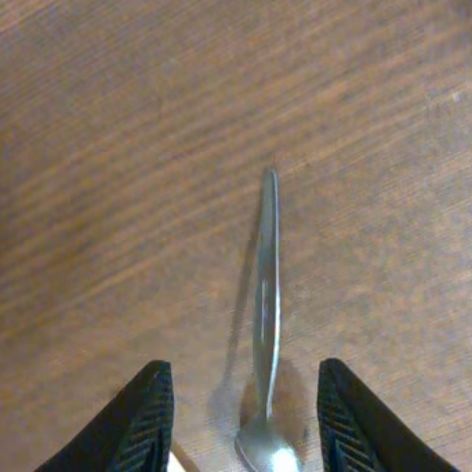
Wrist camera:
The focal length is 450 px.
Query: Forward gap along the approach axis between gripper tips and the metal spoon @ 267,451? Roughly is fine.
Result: 5 cm
